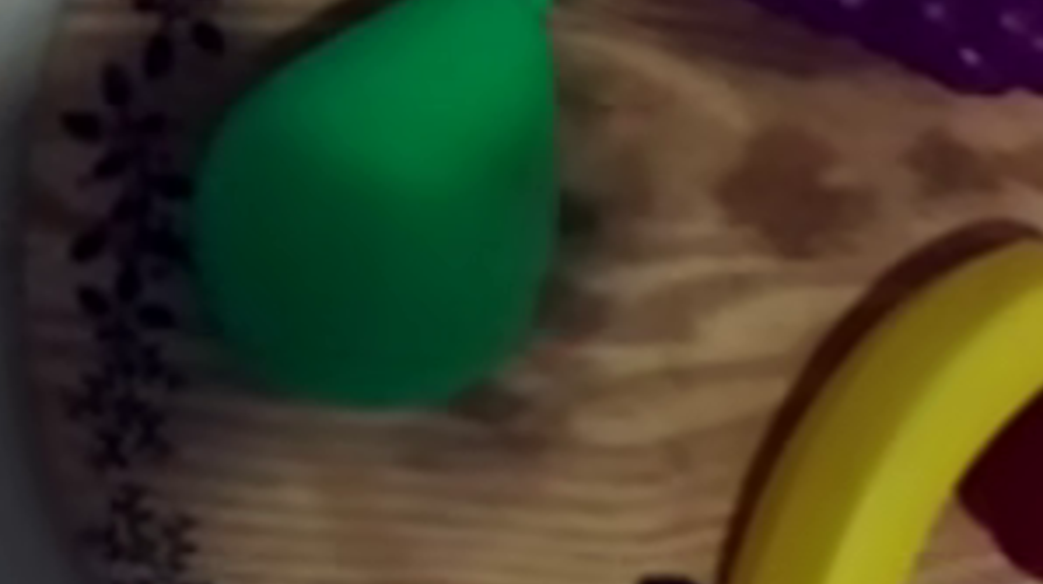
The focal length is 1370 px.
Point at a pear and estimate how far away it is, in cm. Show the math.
Pixel: (386, 183)
Endpoints: (196, 161), (556, 175)
Size in the image = sqrt((556 - 196)^2 + (175 - 161)^2) = 360 px
Physical size ≈ 6.0 cm
Depth = focal length * physical size / size in the image = 1370 * 6.0 / 360 = 22.8 cm
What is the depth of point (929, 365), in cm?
25.2
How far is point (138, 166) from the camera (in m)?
0.252
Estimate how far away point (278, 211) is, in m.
0.218
